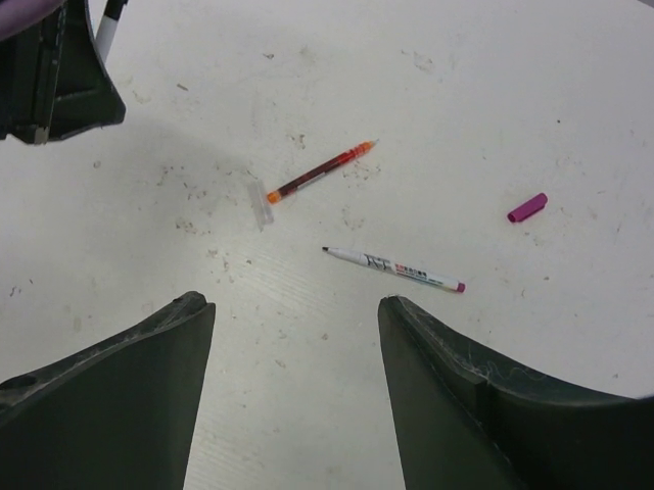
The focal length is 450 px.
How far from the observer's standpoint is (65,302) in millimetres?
364

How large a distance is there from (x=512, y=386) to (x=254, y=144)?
38.0 centimetres

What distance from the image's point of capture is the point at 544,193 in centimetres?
44.6

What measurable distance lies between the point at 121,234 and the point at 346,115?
0.241 meters

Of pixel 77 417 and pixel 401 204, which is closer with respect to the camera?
pixel 77 417

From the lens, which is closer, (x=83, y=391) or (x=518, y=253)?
(x=83, y=391)

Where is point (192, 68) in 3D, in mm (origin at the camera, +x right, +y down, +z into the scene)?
(-132, -174, 428)

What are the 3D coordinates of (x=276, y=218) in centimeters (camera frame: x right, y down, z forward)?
(-4.7, -2.4, 40.7)

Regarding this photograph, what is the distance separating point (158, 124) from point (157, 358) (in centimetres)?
36.8

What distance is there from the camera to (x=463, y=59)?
0.476m

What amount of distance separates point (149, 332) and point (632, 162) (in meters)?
0.531

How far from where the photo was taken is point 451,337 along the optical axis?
0.337 feet

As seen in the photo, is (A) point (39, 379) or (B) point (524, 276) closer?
(A) point (39, 379)

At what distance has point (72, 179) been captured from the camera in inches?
15.24

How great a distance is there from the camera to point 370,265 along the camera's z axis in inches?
15.96

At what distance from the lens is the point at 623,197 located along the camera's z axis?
1.528 ft

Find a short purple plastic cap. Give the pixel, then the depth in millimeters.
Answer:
(526,207), 438 millimeters

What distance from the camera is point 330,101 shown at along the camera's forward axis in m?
0.442
